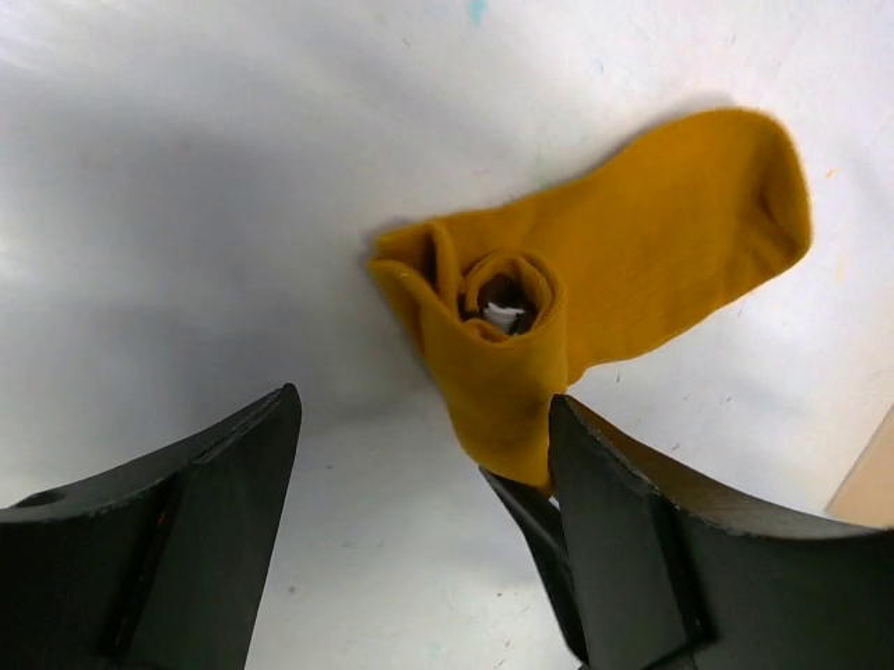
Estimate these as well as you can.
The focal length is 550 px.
1. To get the mustard-orange sock seen at column 657, row 251 sliding toward the loose roll seen at column 496, row 296, which side of it do I hit, right or left, camera view?
Right.
2. If this photo were mirrored left-to-right, would the mustard-orange sock seen at column 657, row 251 appear on the left or right of the loose roll seen at column 496, row 296?
Left.
